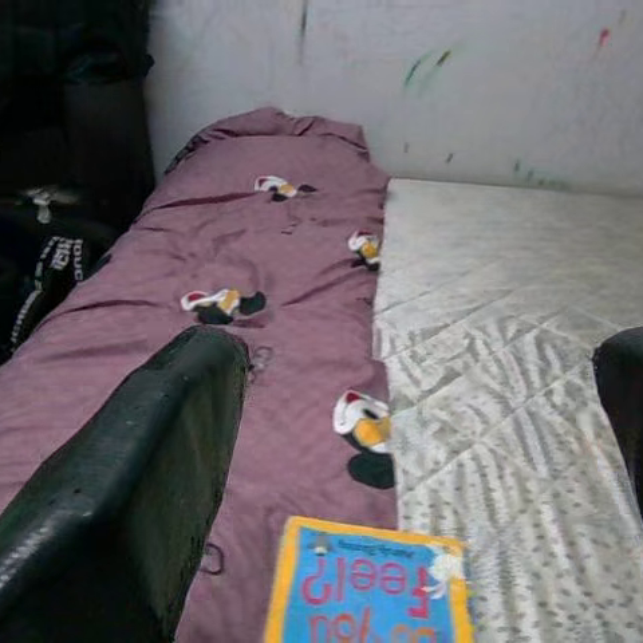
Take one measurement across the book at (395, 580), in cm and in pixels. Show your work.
Physical span ≈ 15.8 cm
Edge pixels: (275, 580), (462, 580)
Span in the image = 462 - 275 = 187 px
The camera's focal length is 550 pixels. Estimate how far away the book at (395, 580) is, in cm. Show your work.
Distance from the camera = focal length * physical span / span in the image = 550 * 15.8 / 187 = 46.5 cm
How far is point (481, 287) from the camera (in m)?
0.968
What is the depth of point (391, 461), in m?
0.585
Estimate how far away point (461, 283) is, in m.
0.973
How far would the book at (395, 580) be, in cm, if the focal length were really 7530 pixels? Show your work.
Distance from the camera = focal length * physical span / span in the image = 7530 * 15.8 / 187 = 636.2 cm
